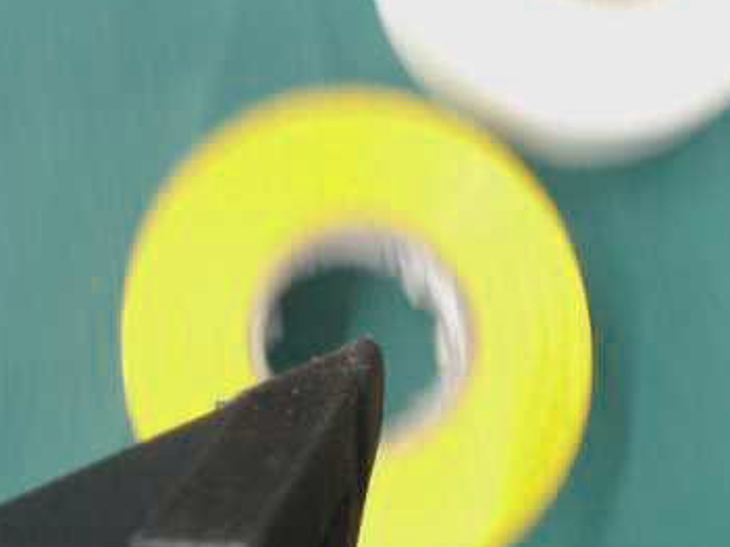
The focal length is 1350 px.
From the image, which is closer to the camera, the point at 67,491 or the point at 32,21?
the point at 67,491

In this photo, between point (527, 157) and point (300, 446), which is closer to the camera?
point (300, 446)

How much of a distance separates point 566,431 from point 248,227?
6.0 cm

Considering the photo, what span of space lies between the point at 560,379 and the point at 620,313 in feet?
0.10

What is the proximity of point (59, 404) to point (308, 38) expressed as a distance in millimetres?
78

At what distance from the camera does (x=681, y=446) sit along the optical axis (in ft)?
0.78

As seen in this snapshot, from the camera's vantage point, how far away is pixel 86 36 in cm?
24.0

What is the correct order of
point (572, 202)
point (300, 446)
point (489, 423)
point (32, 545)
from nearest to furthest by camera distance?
point (32, 545) < point (300, 446) < point (489, 423) < point (572, 202)

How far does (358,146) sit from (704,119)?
70 mm

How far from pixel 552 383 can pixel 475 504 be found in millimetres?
23

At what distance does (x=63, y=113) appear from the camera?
0.776ft

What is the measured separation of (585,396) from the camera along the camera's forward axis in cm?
21.7

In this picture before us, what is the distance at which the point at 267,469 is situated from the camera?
0.10 meters

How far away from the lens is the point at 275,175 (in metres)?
0.22

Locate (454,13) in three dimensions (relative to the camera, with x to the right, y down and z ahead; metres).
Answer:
(0.015, -0.043, 0.227)

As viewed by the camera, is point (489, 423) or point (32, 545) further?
point (489, 423)

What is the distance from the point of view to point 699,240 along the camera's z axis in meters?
0.25

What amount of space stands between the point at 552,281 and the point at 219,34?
0.07 m

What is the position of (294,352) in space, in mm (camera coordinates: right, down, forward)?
(-12, 14, 232)

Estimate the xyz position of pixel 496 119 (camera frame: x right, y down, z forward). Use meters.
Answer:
(0.022, -0.026, 0.232)

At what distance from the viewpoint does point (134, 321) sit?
21.0 cm

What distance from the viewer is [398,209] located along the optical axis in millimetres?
220

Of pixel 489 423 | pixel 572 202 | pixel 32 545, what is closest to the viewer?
pixel 32 545
